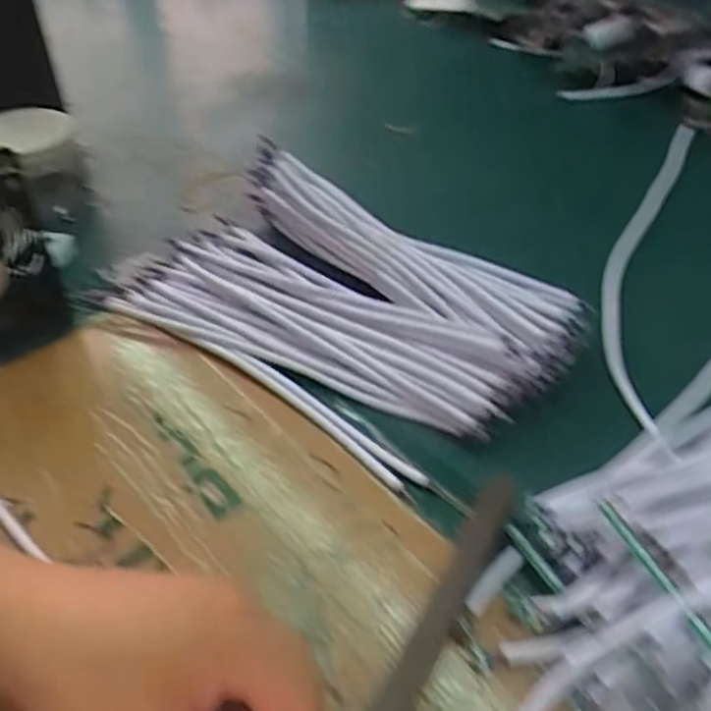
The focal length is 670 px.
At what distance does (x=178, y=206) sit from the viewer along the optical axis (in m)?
0.60

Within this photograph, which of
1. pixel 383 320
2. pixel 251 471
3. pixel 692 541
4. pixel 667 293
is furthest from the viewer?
pixel 667 293

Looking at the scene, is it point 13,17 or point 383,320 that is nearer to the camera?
point 383,320

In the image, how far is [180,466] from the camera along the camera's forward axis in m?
0.39

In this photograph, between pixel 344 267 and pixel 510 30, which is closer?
pixel 344 267

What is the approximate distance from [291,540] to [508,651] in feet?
0.40

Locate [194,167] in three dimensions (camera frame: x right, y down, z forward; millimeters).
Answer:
(-160, -187, 669)

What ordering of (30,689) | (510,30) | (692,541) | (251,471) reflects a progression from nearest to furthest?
(30,689) < (692,541) < (251,471) < (510,30)

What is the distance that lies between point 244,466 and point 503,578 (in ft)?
0.52

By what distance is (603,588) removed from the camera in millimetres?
329

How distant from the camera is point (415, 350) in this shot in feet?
1.45

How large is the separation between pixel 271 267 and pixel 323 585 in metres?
0.25

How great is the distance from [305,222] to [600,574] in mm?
330

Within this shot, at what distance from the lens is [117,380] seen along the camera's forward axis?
440 millimetres

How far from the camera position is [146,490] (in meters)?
0.38

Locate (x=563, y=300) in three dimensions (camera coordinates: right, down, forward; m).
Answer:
(0.141, -0.037, 0.457)

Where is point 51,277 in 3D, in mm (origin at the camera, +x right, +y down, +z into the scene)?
(-227, -58, 503)

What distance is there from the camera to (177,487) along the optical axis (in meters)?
0.38

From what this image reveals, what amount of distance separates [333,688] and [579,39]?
29.69 inches

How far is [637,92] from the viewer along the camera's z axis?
0.73 metres

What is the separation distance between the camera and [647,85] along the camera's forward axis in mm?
739

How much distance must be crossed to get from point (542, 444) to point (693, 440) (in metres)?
0.09
